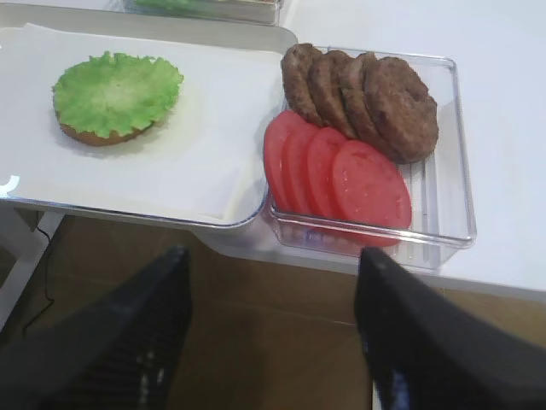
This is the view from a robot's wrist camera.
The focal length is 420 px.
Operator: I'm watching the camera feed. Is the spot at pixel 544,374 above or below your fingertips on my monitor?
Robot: below
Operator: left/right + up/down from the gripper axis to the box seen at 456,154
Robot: right 0.138 m, down 0.021 m
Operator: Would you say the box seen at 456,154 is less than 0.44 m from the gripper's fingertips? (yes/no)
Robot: yes
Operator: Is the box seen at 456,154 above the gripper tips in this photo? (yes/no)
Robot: yes
